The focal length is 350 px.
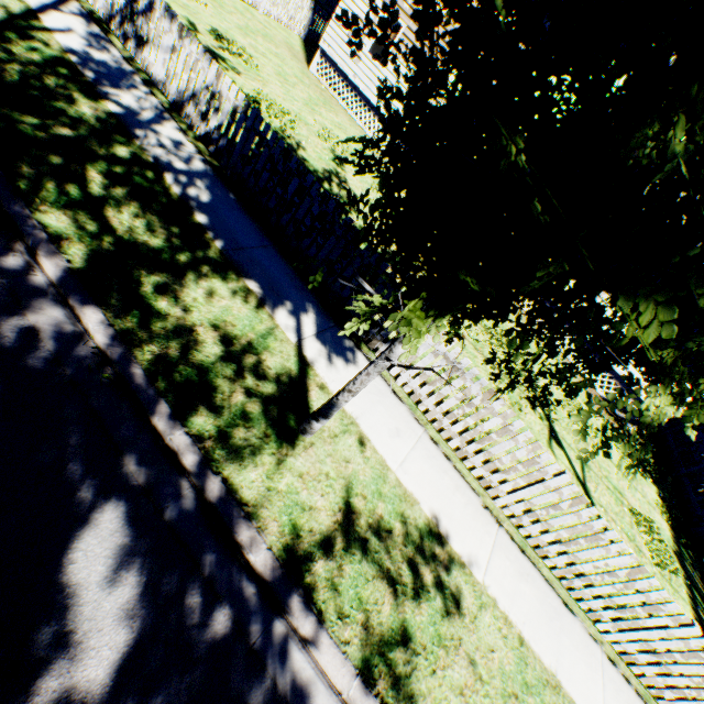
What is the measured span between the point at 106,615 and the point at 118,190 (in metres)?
4.73

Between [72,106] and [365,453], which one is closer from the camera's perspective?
[365,453]

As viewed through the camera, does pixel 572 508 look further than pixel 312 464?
Yes

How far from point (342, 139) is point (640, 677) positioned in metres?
15.3

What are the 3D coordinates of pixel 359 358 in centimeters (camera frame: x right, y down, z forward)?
(12, 10, 570)

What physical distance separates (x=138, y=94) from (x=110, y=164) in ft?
8.20

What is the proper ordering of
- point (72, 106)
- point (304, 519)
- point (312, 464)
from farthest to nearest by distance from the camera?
1. point (72, 106)
2. point (312, 464)
3. point (304, 519)

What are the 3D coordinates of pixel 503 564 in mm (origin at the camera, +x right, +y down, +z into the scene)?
(2130, 2997, 4957)

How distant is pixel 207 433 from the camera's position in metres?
3.50

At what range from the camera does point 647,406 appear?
2.39 metres

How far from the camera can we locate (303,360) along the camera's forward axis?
16.1ft

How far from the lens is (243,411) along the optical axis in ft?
12.7

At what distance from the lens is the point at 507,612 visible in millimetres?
4512

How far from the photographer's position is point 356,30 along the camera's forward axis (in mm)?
2035

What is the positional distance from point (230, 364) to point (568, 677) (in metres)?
5.80

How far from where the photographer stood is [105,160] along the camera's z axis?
482 centimetres

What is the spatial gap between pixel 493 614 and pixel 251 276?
18.1 ft

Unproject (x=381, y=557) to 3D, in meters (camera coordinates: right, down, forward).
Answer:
(0.32, 2.26, 3.87)

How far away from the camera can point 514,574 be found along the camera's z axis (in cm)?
498

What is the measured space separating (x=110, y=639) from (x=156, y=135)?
6.75 metres

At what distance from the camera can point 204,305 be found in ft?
14.5

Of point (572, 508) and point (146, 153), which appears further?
point (146, 153)

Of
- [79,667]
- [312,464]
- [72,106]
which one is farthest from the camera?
[72,106]
